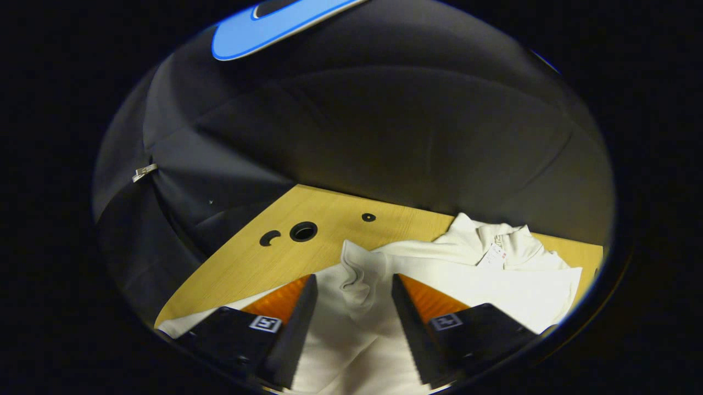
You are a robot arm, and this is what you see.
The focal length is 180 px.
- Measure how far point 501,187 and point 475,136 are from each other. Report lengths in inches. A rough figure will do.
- 4 inches
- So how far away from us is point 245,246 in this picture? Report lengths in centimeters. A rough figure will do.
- 32 centimeters
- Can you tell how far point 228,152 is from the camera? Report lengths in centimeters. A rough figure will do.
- 41 centimeters
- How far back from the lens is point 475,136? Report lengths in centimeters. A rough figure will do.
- 15 centimeters
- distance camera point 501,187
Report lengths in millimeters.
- 188 millimeters
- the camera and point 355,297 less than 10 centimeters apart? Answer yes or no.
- no
